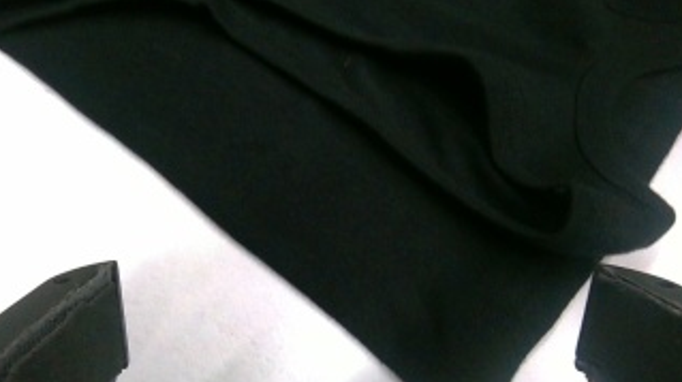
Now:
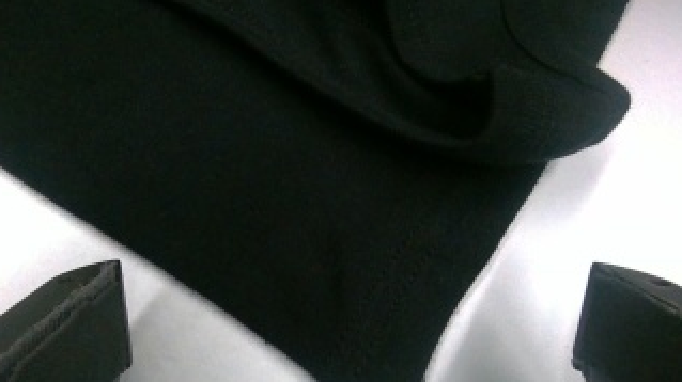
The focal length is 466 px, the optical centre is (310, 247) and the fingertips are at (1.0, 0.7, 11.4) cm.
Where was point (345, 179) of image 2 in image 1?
[446, 248]
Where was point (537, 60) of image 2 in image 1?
[602, 177]
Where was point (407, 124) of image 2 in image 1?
[498, 214]
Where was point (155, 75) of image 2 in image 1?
[307, 151]
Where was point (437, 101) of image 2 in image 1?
[522, 199]
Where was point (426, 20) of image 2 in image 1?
[515, 134]
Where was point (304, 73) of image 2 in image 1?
[420, 164]
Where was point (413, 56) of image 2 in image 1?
[504, 161]
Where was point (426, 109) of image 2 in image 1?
[512, 204]
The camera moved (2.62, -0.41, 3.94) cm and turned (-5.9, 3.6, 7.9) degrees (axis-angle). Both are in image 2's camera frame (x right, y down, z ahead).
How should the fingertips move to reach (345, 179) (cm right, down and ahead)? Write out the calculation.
Same point in image 1: (446, 248)
Lens distortion: small
Corrected for the turn = (446, 248) rotated by (5.9, -3.6, -7.9) degrees = (411, 184)
Shift in x = 411 − 345 = 66 px
Pixels from centre = 411 − 310 = 101 px
Depth = (focal length × move right − pixels from centre × move ahead) ÷ shift = (466 × 2.62 − 101 × 3.94) ÷ 66 = (1220.92 − 397.94) ÷ 66 = 822.98 ÷ 66 = 12.5 cm
Right of the camera = (x − centre x) × depth ÷ focal length = (345 − 310) × 12.5 ÷ 466 = 0.9 cm
Down from the camera = (y − centre y) × depth ÷ focal length = (179 − 247) × 12.5 ÷ 466 = -1.8 cm
From the fingertips = (right, down, depth) − fingertips = (0.9, -1.8, 12.5) − (1.0, 0.7, 11.4) = (-0.1, -2.5, 1.1) cm
Between the fingers? no
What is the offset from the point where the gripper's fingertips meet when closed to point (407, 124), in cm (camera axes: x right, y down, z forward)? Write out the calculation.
Same point in image 1: (498, 214)
Lens distortion: small
Corrected for the turn = (498, 214) rotated by (5.9, -3.6, -7.9) degrees = (458, 143)
Shift in x = 458 − 407 = 51 px
Pixels from centre = 458 − 310 = 148 px
Depth = (focal length × move right − pixels from centre × move ahead) ÷ shift = (466 × 2.62 − 148 × 3.94) ÷ 51 = (1220.92 − 583.12) ÷ 51 = 637.8 ÷ 51 = 12.5 cm
Right of the camera = (x − centre x) × depth ÷ focal length = (407 − 310) × 12.5 ÷ 466 = 2.6 cm
Down from the camera = (y − centre y) × depth ÷ focal length = (124 − 247) × 12.5 ÷ 466 = -3.3 cm
From the fingertips = (right, down, depth) − fingertips = (2.6, -3.3, 12.5) − (1.0, 0.7, 11.4) = (1.6, -4.0, 1.1) cm
Between the fingers? no
